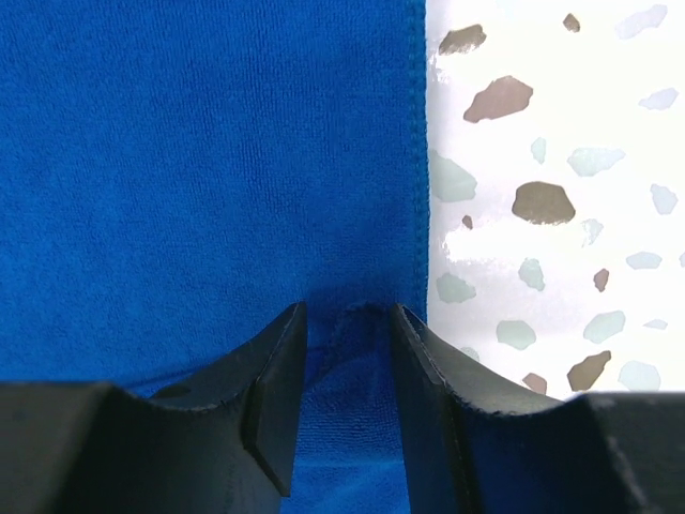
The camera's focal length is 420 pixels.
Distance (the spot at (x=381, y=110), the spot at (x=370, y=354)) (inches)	3.4
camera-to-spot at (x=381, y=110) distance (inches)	5.0
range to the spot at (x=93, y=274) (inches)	6.2
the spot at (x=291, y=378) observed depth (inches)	4.4
